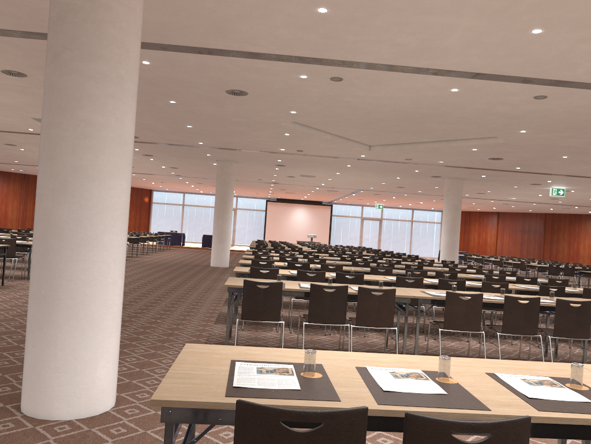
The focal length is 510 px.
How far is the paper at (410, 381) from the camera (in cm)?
242.0
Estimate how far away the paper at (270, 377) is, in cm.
233.8
